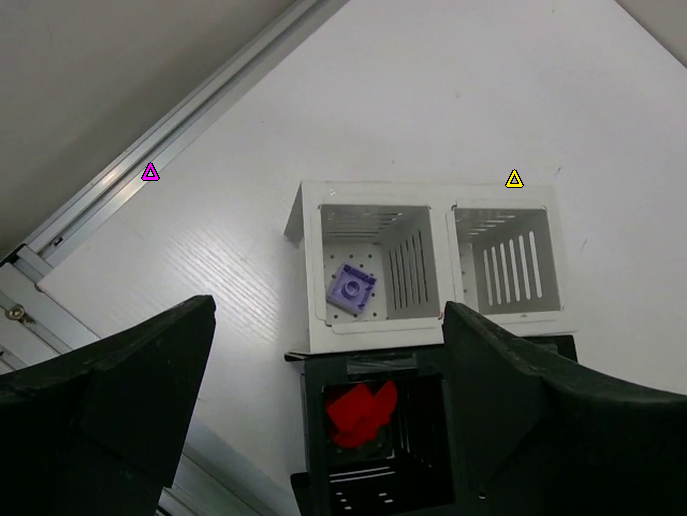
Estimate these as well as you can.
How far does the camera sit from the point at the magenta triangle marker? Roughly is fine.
Approx. 39 cm
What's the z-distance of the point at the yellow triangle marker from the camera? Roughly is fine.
Approx. 46 cm
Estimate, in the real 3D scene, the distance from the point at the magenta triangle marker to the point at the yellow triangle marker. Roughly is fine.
Approx. 37 cm
